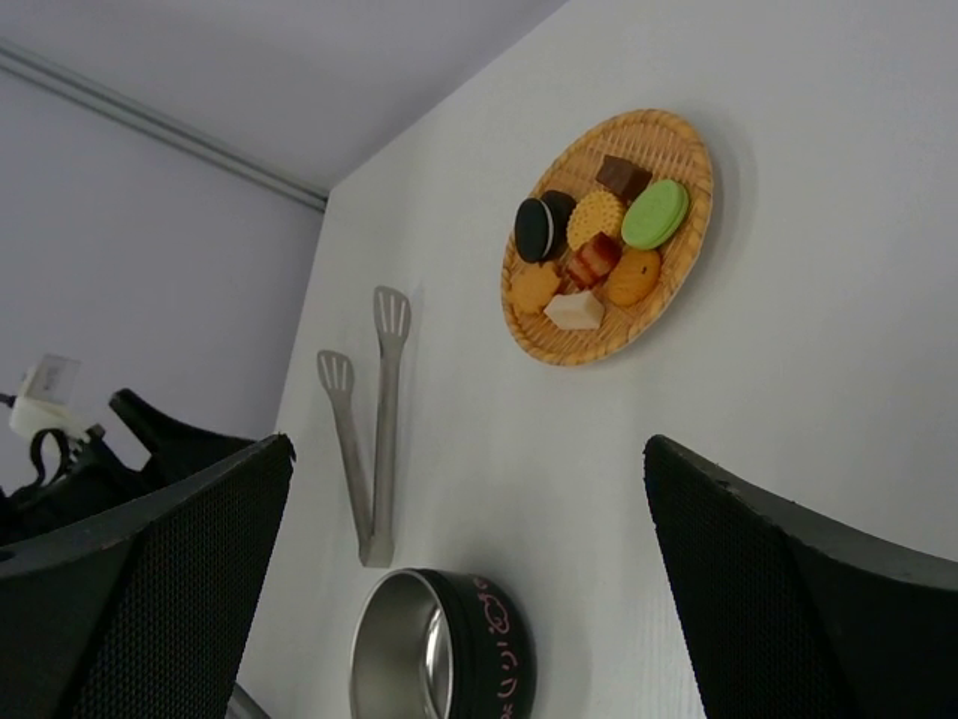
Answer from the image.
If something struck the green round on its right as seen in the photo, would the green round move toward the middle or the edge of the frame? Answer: the middle
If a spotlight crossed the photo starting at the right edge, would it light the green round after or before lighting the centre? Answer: before
